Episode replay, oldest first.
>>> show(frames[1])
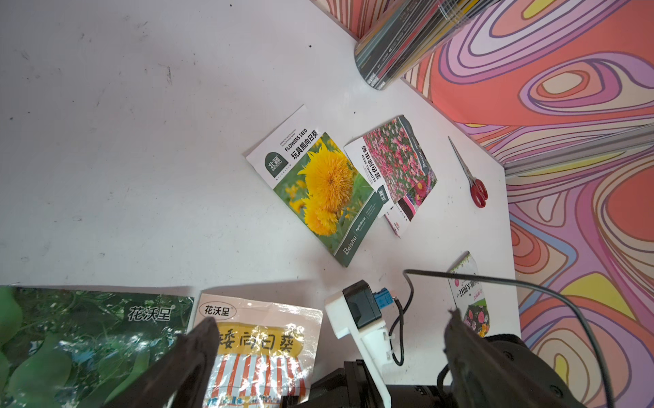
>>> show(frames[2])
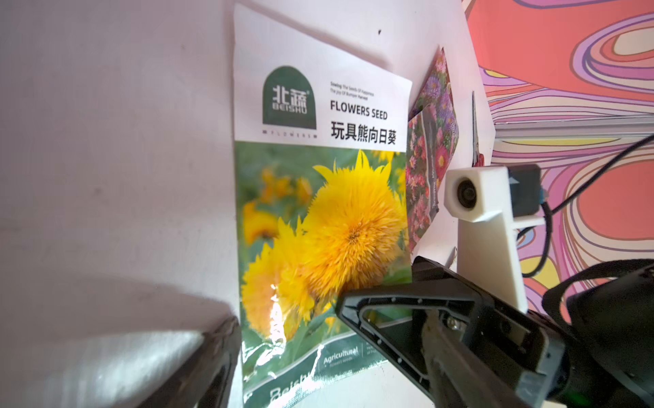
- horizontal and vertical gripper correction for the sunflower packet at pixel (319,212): 0.5cm left; 2.8cm up
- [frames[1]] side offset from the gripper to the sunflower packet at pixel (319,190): 1.2cm left
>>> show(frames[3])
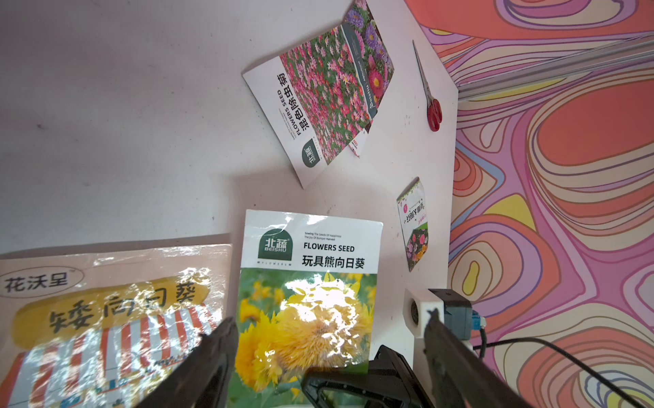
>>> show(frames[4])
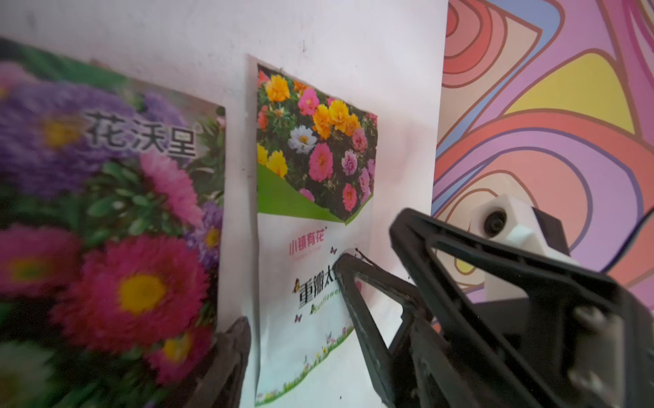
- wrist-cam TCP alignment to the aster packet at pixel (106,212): 6.3cm left; 5.6cm up
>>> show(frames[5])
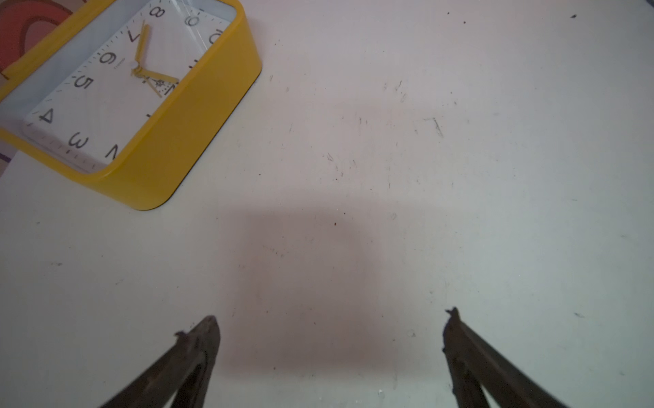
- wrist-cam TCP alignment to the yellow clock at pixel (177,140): 9.4cm left; 5.5cm up
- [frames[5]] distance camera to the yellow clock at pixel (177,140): 14.2cm
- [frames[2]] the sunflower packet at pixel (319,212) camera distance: 12.1cm
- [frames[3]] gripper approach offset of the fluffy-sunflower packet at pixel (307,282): 6.9cm
